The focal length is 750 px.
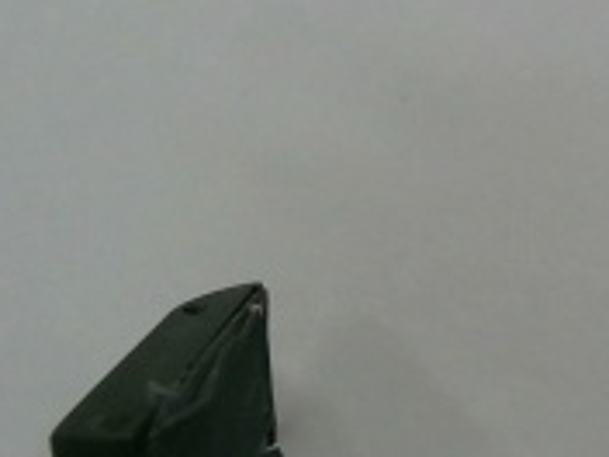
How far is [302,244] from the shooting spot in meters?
0.12

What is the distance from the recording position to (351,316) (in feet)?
0.38

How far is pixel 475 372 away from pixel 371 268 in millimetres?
24

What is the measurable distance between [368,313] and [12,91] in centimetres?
8.1

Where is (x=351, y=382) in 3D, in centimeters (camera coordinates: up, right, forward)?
(-2.3, 0.7, 11.0)

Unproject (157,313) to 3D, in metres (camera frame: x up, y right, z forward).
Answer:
(-0.013, -0.022, 0.122)

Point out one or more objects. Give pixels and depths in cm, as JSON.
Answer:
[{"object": "bare grey mat", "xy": [461, 84], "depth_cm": 14.0}]

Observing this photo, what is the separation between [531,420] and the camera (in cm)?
10.2

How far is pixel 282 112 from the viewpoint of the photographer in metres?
0.14

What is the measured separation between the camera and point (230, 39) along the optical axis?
155 millimetres

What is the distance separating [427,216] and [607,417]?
4.4 cm

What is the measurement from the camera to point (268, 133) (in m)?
0.14

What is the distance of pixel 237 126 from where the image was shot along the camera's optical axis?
142 mm

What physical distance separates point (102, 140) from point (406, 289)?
0.204ft

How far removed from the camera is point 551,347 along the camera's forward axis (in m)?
0.11

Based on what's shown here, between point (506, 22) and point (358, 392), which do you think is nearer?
point (358, 392)

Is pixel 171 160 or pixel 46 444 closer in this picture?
pixel 46 444

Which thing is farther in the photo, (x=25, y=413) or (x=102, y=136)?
(x=102, y=136)
